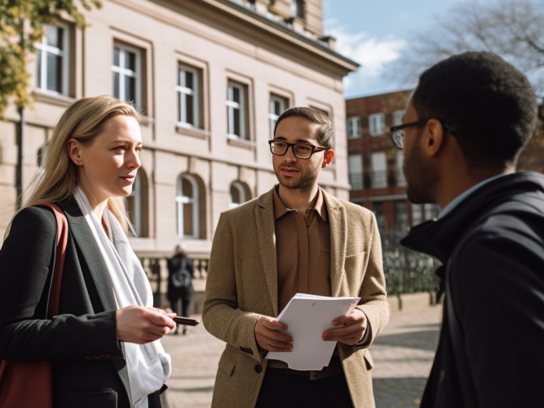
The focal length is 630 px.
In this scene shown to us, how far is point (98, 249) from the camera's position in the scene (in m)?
2.18

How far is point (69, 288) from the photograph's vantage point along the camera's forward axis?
2.05 metres

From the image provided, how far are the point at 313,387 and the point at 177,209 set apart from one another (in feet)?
61.6

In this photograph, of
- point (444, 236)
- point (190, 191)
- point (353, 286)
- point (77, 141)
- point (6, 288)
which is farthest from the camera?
point (190, 191)

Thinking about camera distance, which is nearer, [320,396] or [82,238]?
[82,238]

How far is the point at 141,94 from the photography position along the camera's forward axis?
20.0 m

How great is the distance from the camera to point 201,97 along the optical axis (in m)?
22.1

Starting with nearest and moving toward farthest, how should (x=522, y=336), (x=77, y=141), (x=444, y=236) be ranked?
(x=522, y=336)
(x=444, y=236)
(x=77, y=141)

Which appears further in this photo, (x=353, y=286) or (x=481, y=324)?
(x=353, y=286)

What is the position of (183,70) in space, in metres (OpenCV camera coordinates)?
(-3.07, -4.66, 21.88)

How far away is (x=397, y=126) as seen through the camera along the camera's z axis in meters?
1.77

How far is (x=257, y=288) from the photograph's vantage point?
9.09ft

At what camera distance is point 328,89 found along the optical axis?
91.5 ft

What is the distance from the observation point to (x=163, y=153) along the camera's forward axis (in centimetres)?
2002

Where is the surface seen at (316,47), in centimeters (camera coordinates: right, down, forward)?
(182, -653, 2656)

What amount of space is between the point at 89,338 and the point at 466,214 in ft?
3.85

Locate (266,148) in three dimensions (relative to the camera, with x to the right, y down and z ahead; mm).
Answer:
(-226, -2132, 24224)

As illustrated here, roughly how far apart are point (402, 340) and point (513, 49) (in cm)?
2057

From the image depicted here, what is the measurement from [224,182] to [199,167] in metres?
1.34

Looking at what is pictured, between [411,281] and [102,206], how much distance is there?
20.5 m

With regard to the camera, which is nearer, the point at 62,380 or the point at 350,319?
the point at 62,380

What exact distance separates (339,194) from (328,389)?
84.1ft

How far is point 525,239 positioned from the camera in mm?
1244
